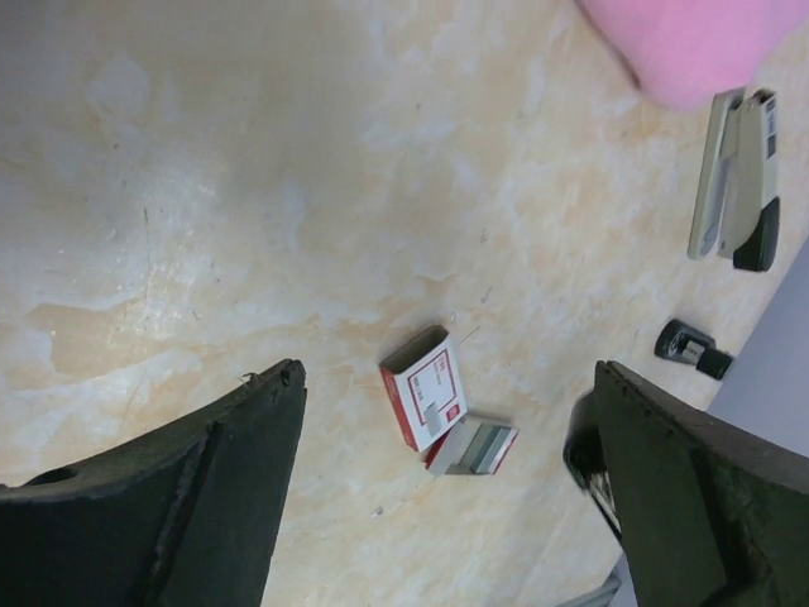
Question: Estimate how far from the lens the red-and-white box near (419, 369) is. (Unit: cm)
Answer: about 27.3cm

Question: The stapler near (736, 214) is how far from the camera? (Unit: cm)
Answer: about 43.3cm

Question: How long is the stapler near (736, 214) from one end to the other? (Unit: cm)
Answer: about 13.4cm

